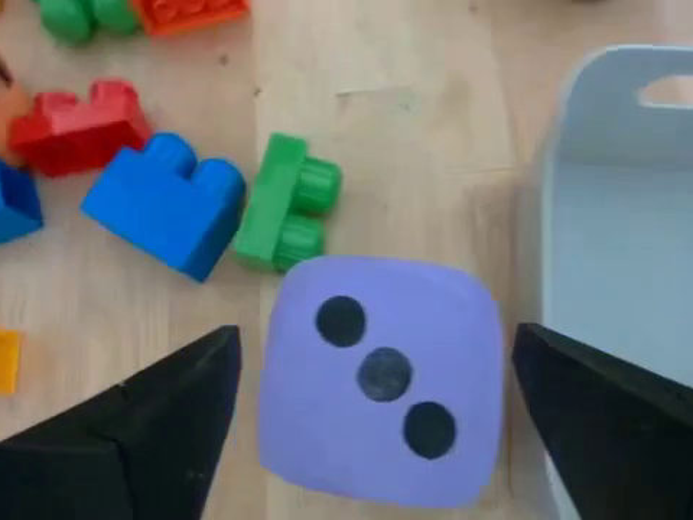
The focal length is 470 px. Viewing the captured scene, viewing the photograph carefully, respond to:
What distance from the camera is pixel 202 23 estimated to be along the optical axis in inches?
11.16

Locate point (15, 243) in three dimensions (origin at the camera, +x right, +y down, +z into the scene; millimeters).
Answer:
(-184, -9, 251)

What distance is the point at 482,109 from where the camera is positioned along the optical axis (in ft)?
0.864

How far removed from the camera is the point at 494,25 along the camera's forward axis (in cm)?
27.8

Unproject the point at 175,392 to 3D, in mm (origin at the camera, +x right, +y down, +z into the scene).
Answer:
(-27, 20, 71)

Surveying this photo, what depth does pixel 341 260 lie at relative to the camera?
6.54 inches

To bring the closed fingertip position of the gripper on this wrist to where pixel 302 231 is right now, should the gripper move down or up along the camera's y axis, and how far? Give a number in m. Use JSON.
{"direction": "up", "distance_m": 0.032}

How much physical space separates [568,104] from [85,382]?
0.835 ft

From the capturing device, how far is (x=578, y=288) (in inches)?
9.24

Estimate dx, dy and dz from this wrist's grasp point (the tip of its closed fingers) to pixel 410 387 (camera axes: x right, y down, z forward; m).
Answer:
(0.014, 0.022, 0.041)

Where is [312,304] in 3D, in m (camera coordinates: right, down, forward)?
(-0.012, 0.015, 0.160)

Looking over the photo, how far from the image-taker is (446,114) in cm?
26.3

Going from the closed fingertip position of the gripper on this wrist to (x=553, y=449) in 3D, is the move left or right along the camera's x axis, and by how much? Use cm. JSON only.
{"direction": "right", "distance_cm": 3.3}

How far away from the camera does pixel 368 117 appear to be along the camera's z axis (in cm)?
26.4

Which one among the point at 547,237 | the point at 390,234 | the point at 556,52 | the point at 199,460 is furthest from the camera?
the point at 556,52

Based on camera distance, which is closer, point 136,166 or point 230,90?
point 136,166

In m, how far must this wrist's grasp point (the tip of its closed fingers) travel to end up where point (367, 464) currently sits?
0.056

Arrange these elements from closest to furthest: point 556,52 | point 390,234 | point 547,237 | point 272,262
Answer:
point 547,237
point 272,262
point 390,234
point 556,52

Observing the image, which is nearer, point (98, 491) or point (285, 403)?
point (98, 491)

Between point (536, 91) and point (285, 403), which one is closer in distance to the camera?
point (285, 403)

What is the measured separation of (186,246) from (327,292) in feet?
0.290

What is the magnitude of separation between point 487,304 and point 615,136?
12.7 cm

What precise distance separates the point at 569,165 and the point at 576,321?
0.273 feet

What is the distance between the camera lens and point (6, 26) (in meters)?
0.291

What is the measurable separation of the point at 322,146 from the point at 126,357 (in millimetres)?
152

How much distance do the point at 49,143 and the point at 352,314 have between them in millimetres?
191

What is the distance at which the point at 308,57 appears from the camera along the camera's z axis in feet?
0.908
